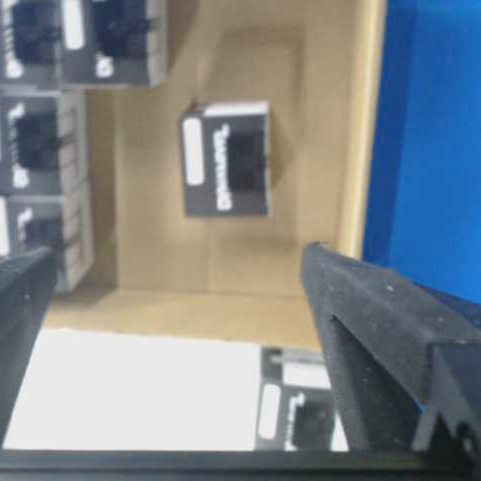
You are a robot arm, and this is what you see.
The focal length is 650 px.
1. What would you say the width of the box located at (224, 135) is? Tell me briefly.
About 47 mm across.
